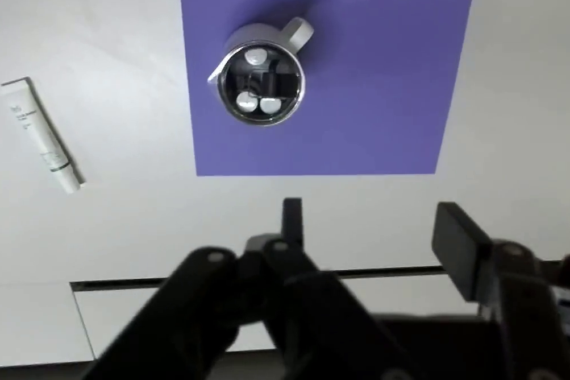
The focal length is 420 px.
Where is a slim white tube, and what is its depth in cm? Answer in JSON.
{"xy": [35, 127], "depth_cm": 48.2}
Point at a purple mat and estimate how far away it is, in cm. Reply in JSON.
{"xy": [384, 101], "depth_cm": 52.5}
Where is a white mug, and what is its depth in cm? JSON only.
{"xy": [240, 36], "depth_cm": 42.3}
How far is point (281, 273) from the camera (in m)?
0.11
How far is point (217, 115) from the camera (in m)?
0.51
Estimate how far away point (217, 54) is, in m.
0.48
